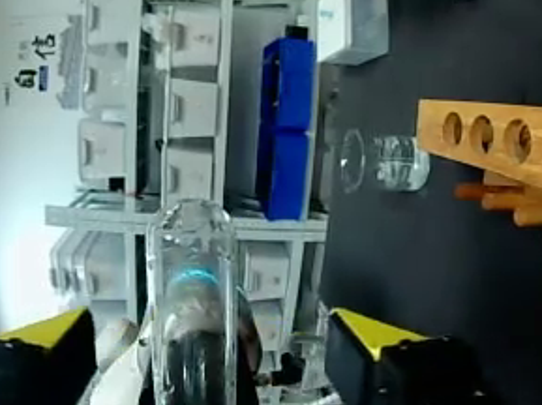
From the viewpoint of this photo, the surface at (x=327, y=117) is 86.7 inches away.
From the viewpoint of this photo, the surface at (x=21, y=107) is 82.2 inches away.
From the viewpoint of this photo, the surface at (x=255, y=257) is 78.7 inches away.
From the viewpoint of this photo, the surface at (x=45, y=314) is 96.8 inches away.
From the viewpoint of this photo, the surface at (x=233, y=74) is 88.1 inches away.
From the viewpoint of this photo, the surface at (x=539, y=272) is 9.2 inches away.
